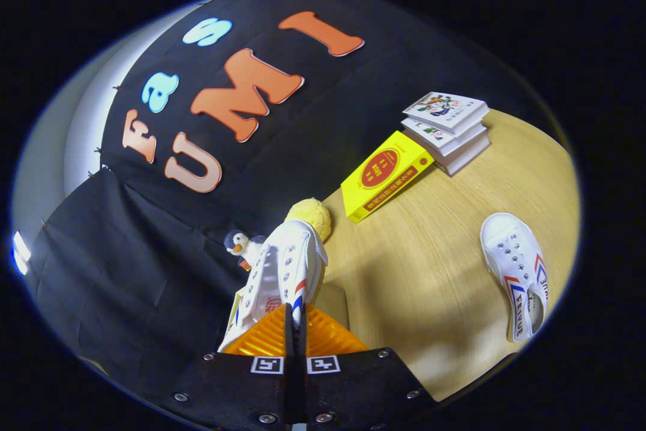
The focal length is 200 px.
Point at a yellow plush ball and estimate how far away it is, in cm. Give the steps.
Pixel: (312, 216)
Opposite edges: (292, 205), (332, 227)
Span in the image = sqrt((332 - 292)^2 + (227 - 205)^2) = 46 px
Real span ≈ 13.2 cm
Depth = focal length * real span / span in the image = 200 * 13.2 / 46 = 57.4 cm
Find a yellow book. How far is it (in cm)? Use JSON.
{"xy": [384, 175], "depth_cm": 42.6}
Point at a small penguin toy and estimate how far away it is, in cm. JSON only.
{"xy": [241, 244], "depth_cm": 70.1}
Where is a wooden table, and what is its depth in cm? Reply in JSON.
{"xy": [419, 269], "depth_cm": 28.1}
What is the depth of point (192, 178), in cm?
84.1
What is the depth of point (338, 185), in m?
0.77
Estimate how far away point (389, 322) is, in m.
0.26
